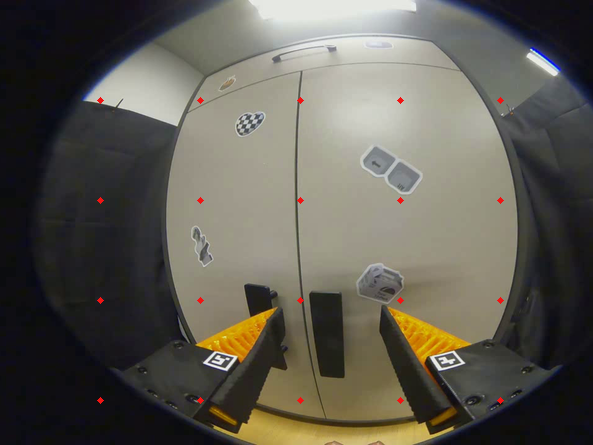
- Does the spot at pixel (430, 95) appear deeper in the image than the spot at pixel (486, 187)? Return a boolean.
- True
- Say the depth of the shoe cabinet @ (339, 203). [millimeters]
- 198 mm.
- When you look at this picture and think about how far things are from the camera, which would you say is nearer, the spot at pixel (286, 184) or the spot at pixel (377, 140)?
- The spot at pixel (377, 140).
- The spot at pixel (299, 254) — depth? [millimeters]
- 213 mm.
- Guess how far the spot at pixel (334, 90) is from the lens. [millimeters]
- 207 mm.
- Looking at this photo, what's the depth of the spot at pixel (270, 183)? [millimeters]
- 230 mm.
